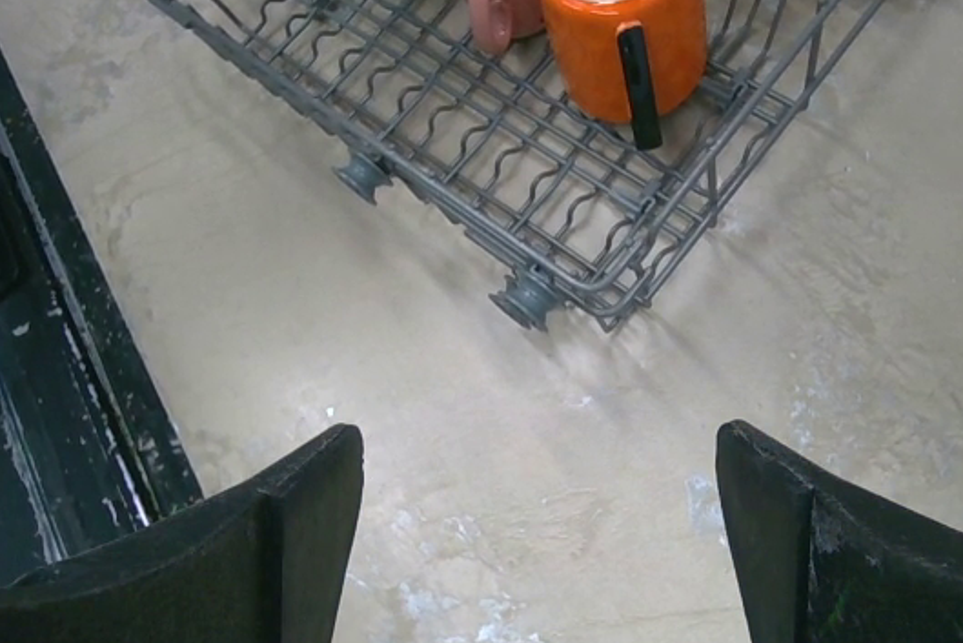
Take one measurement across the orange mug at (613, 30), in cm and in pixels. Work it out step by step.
Actual size: about 8.3 cm
Opposite edges: (549, 34), (706, 25)
Size in the image = sqrt((706 - 549)^2 + (34 - 25)^2) = 157 px
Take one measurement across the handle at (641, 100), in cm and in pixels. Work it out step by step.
Actual size: about 6.3 cm
Opposite edges: (629, 25), (650, 149)
Size in the image = sqrt((650 - 629)^2 + (149 - 25)^2) = 126 px
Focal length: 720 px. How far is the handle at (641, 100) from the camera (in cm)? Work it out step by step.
Depth = focal length * actual size / size in the image = 720 * 6.3 / 126 = 36.0 cm
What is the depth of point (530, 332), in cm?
41.4
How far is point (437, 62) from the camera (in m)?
0.475
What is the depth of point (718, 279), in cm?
39.3
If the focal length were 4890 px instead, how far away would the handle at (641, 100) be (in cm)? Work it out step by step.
Depth = focal length * actual size / size in the image = 4890 * 6.3 / 126 = 244.5 cm
